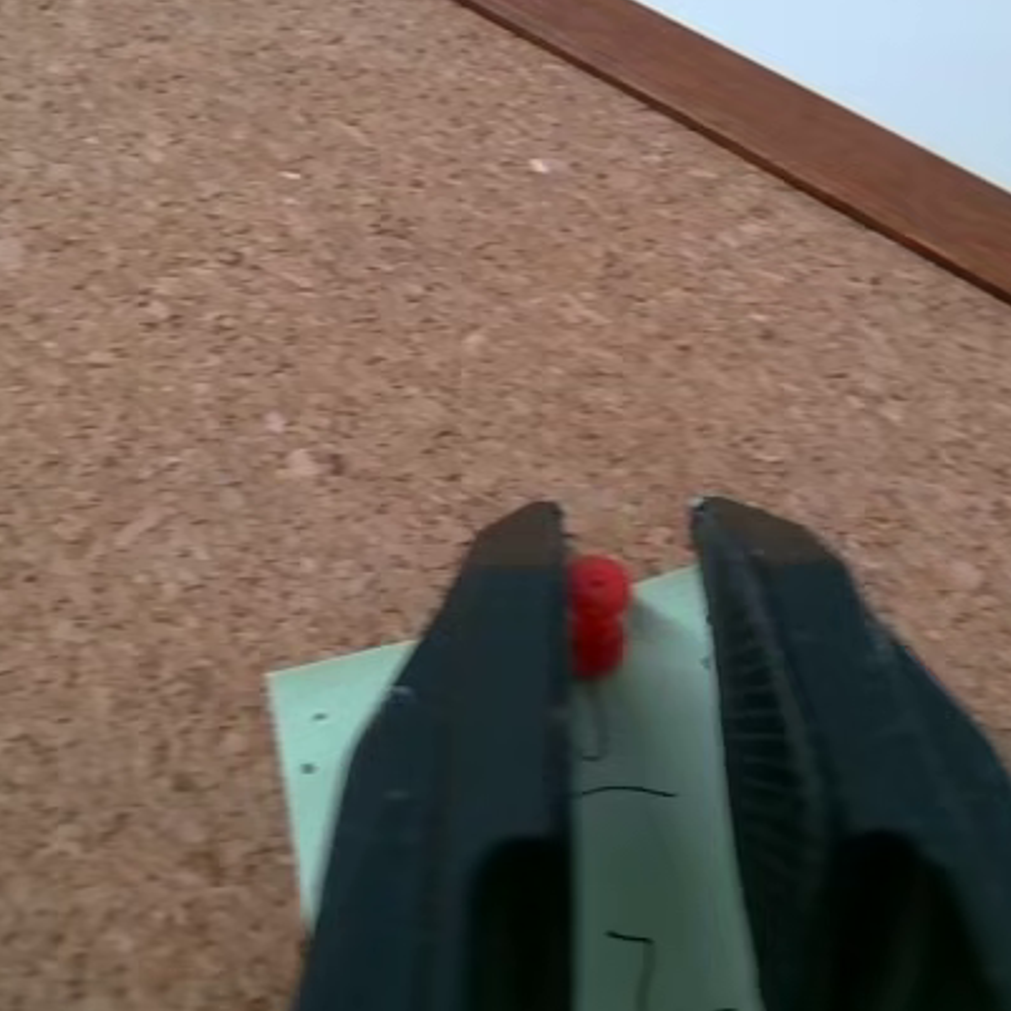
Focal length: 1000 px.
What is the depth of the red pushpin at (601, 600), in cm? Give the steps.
Physical size ~ 1.3 cm
Endpoints: (601, 555), (601, 676)
Size in the image = 676 - 555 = 121 px
Distance = focal length * physical size / size in the image = 1000 * 1.3 / 121 = 10.7 cm
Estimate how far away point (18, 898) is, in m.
0.089
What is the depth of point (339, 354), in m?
0.123
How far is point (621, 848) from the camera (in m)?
0.093
